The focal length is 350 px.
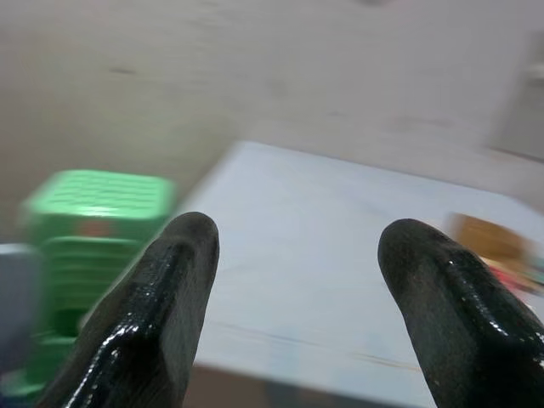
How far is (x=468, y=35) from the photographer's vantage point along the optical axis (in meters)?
0.840

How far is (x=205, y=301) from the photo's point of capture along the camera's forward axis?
0.088m

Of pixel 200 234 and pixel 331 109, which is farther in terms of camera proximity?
pixel 331 109

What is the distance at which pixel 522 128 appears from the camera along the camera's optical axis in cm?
90.5

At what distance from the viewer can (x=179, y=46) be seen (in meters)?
0.850

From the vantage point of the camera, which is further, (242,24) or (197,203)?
(242,24)

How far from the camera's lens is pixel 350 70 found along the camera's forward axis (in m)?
0.866

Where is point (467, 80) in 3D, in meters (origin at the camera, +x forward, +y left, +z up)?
(0.868, -0.487, 0.309)

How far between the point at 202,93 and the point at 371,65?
43.2 centimetres

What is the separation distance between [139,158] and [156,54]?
0.891 feet

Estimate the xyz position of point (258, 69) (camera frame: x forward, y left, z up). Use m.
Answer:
(0.868, 0.041, 0.336)

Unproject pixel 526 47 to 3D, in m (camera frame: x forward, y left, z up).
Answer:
(0.847, -0.621, 0.382)

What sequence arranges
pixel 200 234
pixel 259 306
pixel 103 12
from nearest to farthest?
1. pixel 200 234
2. pixel 259 306
3. pixel 103 12

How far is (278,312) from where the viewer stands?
0.287 m

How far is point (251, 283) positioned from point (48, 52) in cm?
88.5

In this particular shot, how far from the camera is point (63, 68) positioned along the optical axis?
33.98 inches

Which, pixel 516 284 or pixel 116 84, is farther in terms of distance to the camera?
pixel 116 84

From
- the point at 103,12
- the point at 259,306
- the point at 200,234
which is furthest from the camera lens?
the point at 103,12

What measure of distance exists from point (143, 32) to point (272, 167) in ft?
1.571

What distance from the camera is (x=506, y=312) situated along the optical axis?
5.9cm

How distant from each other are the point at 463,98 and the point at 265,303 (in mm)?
845

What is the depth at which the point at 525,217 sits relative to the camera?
78.5cm

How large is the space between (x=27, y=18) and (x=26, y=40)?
50 millimetres
